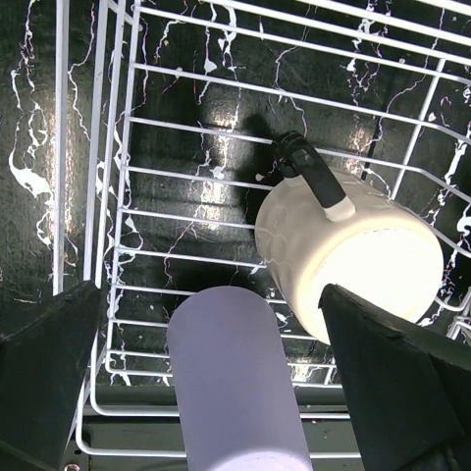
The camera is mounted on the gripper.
Compared with the lavender cup at (236, 382), the cream cup at (350, 260) sits to the right in the photo.
The vertical direction in the picture that takes the lavender cup at (236, 382) to the cream cup at (350, 260) is up.
